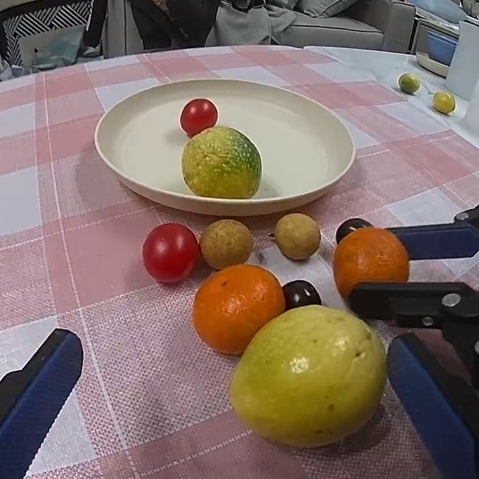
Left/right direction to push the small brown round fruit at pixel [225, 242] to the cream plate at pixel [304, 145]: right.
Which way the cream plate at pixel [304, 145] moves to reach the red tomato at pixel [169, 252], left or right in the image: left.
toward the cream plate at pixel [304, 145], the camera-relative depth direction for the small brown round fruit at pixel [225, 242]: farther
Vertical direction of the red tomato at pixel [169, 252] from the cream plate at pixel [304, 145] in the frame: down
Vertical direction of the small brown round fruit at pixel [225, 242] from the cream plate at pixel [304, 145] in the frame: down
